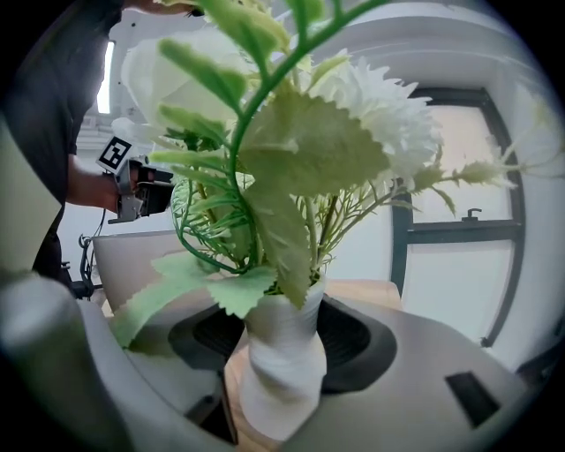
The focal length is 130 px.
Is distance camera to pixel (355, 241) smaller than 180 centimetres? Answer: Yep
From where the camera stands, is pixel (398, 234) or pixel (385, 297) closer? Answer: Pixel (385, 297)
Distance from pixel (396, 299) to pixel (351, 246)? Write numbers in words. Answer: Forty-eight centimetres
Checking: how far is pixel (398, 234) from pixel (394, 266)? Write numbers in words. Answer: Seventeen centimetres
Work out which of pixel (396, 299) and pixel (387, 227) is closer to the camera. Answer: Pixel (396, 299)
Is distance camera to pixel (394, 266) smaller than 110 centimetres? Answer: Yep
